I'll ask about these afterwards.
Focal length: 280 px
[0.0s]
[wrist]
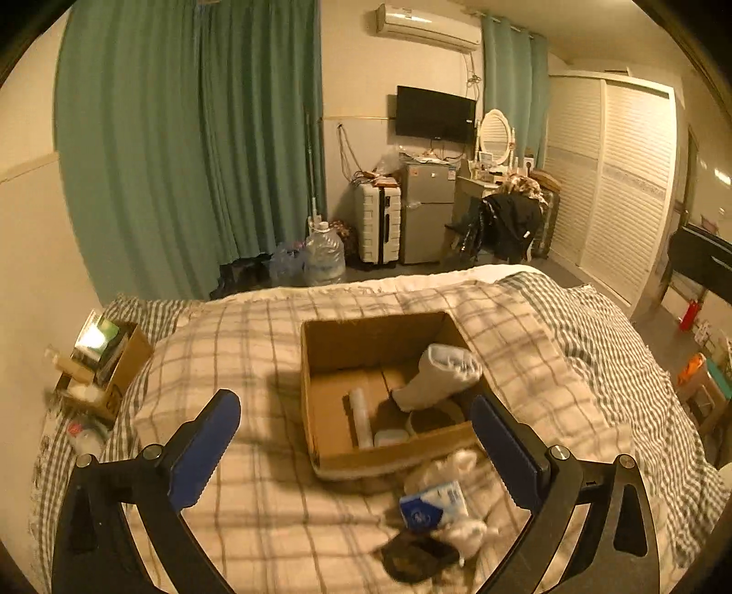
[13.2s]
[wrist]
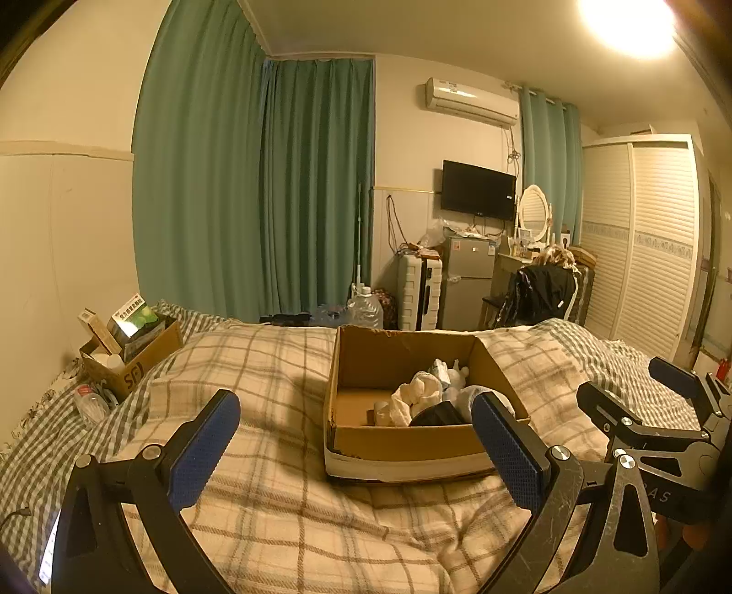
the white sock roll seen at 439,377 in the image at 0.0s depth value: 30.9 centimeters
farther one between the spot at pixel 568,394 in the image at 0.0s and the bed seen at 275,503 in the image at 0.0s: The spot at pixel 568,394 in the image at 0.0s
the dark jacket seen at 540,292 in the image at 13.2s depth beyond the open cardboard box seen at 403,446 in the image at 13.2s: 103.1 centimeters
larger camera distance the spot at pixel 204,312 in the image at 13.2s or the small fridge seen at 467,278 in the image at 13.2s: The small fridge seen at 467,278 in the image at 13.2s
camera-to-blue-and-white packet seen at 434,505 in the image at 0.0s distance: 25.8 centimeters
